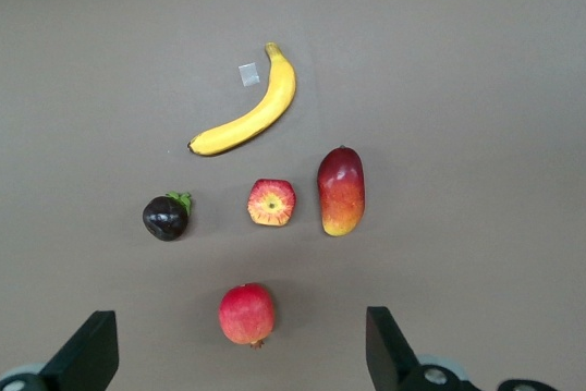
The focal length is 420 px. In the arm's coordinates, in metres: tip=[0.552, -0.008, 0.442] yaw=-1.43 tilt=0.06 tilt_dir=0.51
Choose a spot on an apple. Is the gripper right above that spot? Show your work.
Apple: at (271, 204)
Spot straight below the gripper: (270, 194)
Gap right in the image ≈ 0.001 m
Gap up in the image ≈ -0.012 m
Image right, in the arm's axes = (cos(yaw), sin(yaw)) = (cos(-1.43), sin(-1.43)) = (0.140, -0.990)
Image up, in the arm's axes = (-sin(yaw), cos(yaw)) = (0.990, 0.140)
Move = gap right · image right + gap up · image up = 0.001 · (0.140, -0.990) + (-0.012) · (0.990, 0.140) = (-0.012, -0.003) m
New position = tip + move = (0.552, -0.008) + (-0.012, -0.003) = (0.540, -0.011) m
Distance to move = √((-0.012)² + (-0.003)²) = 0.012 m
Lined up (within 0.02 m)? 0.012 < 0.02, so yes
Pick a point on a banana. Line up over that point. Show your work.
Banana: at (253, 111)
Spot straight below the gripper: (270, 194)
Gap right in the image ≈ -0.023 m
Gap up in the image ≈ 0.111 m
Image right, in the arm's axes = (cos(yaw), sin(yaw)) = (cos(-1.43), sin(-1.43)) = (0.140, -0.990)
Image up, in the arm's axes = (-sin(yaw), cos(yaw)) = (0.990, 0.140)
Move = gap right · image right + gap up · image up = -0.023 · (0.140, -0.990) + 0.111 · (0.990, 0.140) = (0.107, 0.038) m
New position = tip + move = (0.552, -0.008) + (0.107, 0.038) = (0.659, 0.030) m
Distance to move = √(0.107² + 0.038²) = 0.114 m
Lined up to begin with (within 0.02 m)? 0.114 ≥ 0.02, so no
